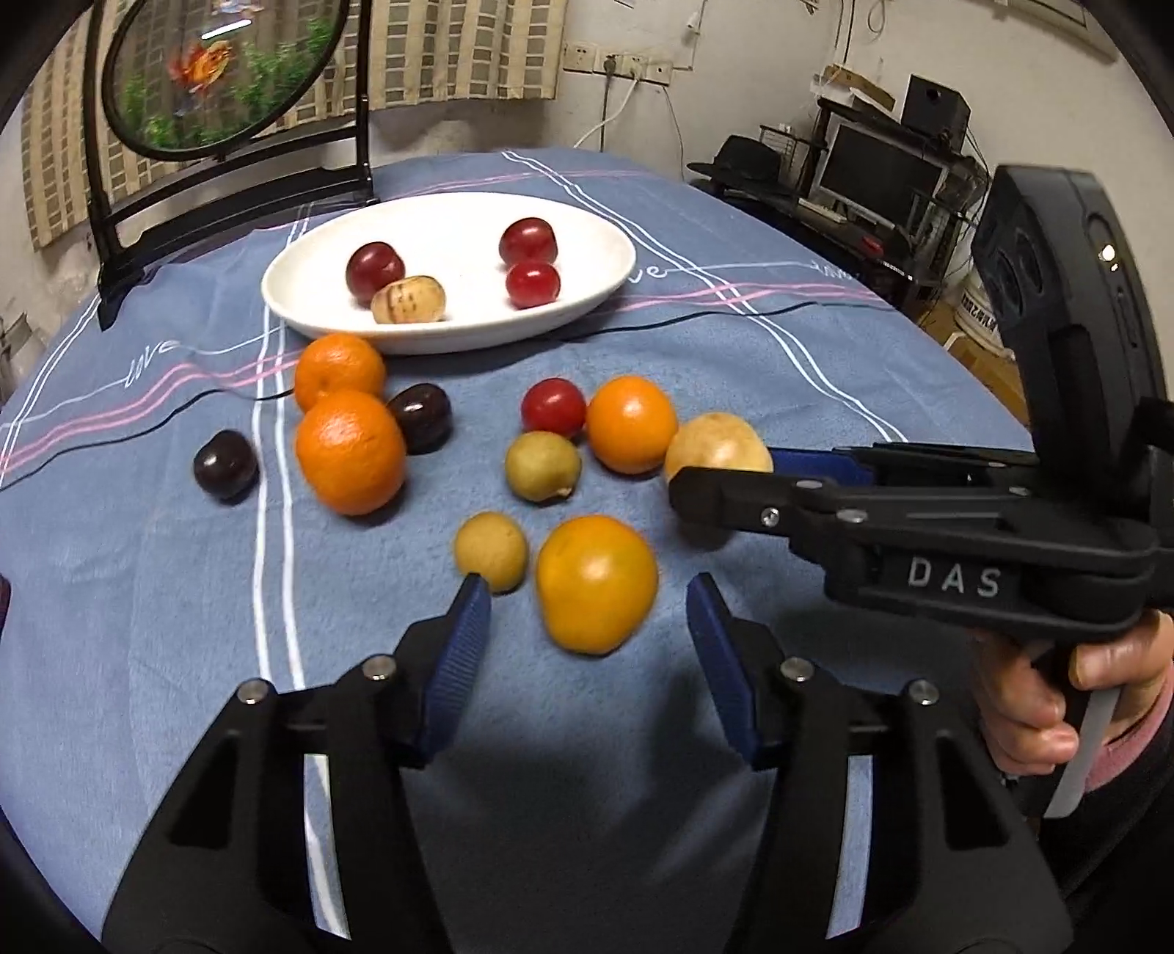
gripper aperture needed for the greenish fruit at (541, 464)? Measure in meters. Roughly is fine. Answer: 0.03 m.
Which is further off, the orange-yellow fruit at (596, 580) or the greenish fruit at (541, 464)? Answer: The greenish fruit.
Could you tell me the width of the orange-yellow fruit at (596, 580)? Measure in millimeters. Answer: 36 mm.
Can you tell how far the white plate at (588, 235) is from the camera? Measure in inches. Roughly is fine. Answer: 13 in.
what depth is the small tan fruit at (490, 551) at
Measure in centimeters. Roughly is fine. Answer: 13 cm.
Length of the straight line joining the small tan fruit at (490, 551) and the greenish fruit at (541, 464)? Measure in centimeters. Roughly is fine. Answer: 4 cm.
